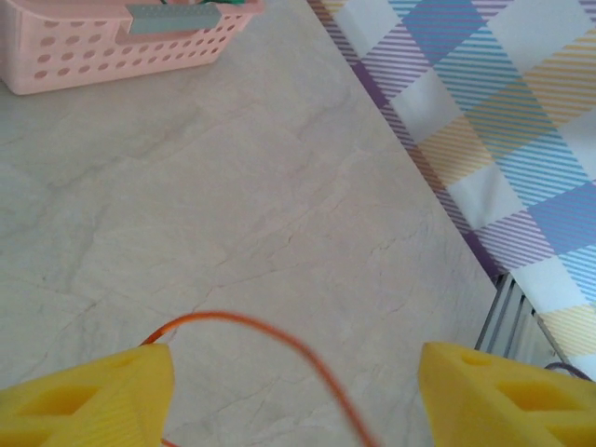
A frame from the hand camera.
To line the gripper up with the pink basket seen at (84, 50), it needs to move 13.8 cm to the left.
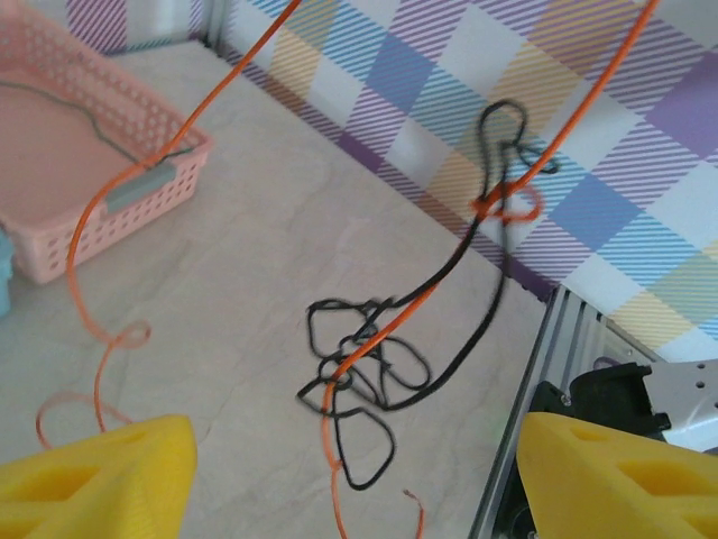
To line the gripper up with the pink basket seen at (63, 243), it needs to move 23.9 cm to the left.
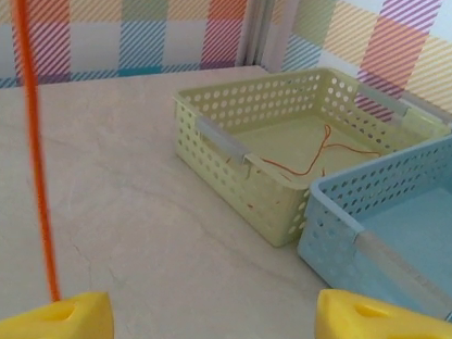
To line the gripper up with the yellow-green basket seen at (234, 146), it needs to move 2.3 cm to the right.
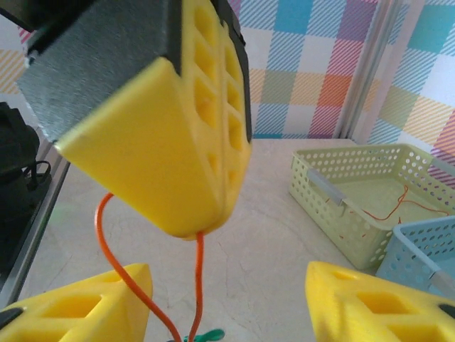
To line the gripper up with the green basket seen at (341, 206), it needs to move 15.8 cm to the right.
